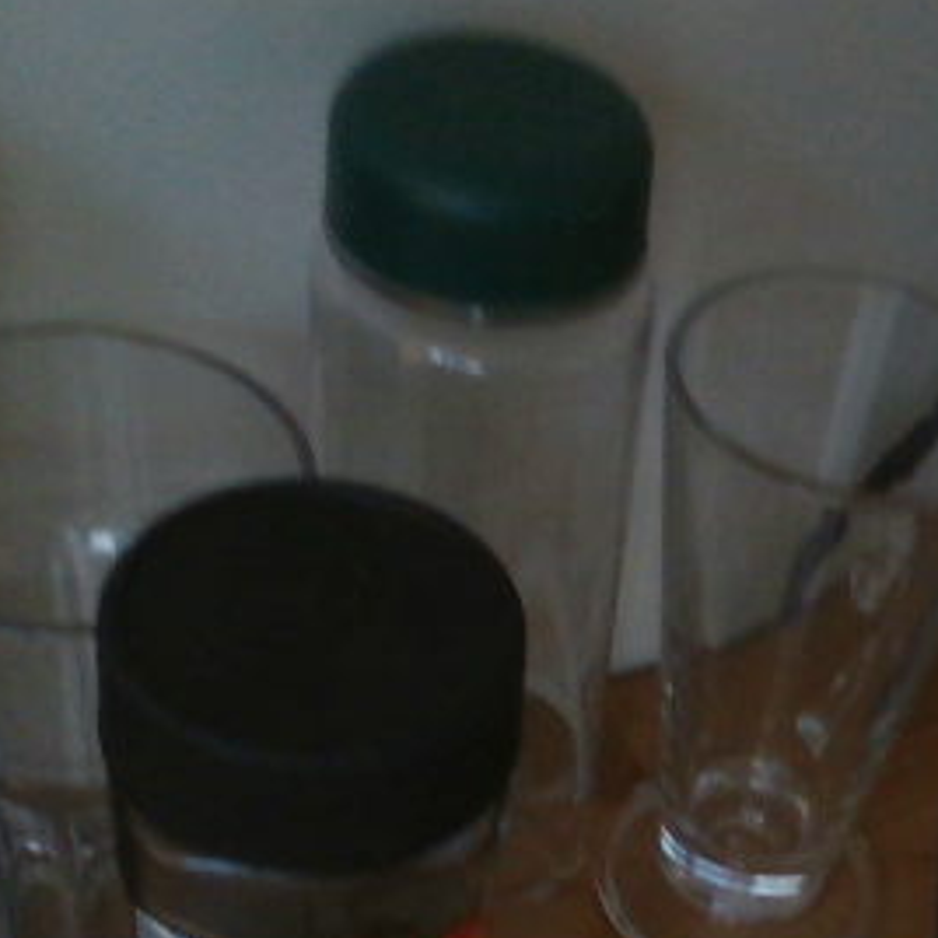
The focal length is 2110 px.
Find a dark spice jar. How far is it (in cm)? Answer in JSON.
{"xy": [313, 645], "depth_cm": 32.6}
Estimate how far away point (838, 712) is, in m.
0.46
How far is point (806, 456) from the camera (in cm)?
46.2
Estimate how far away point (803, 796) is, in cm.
48.1
